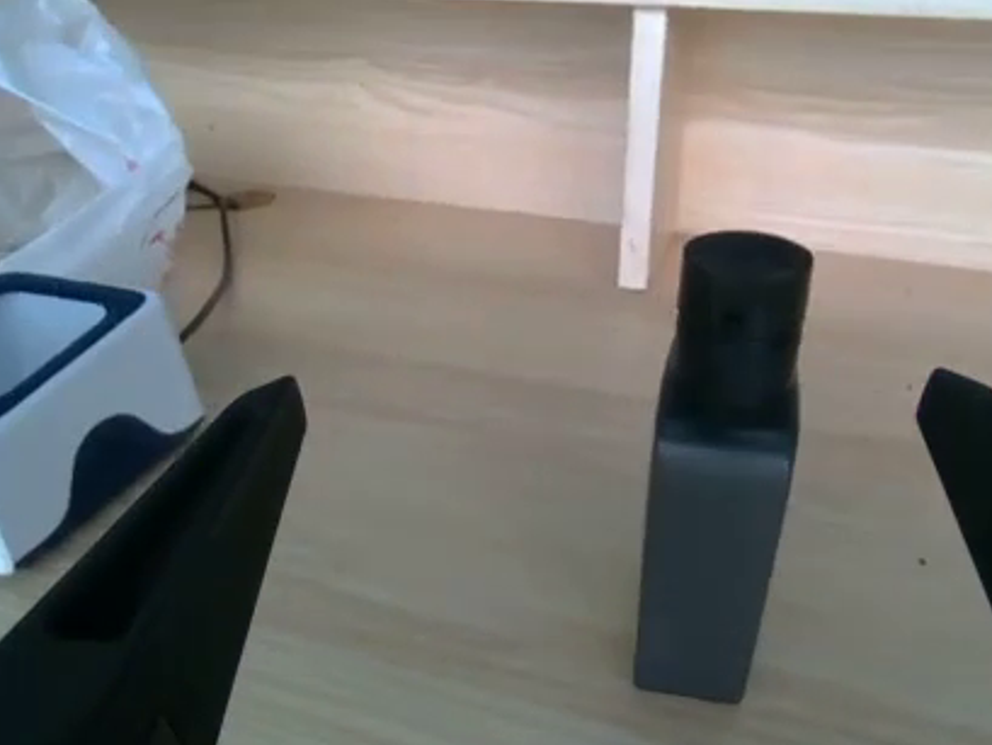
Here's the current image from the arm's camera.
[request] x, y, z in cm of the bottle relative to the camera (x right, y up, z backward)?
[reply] 4.1, -3.2, -20.7
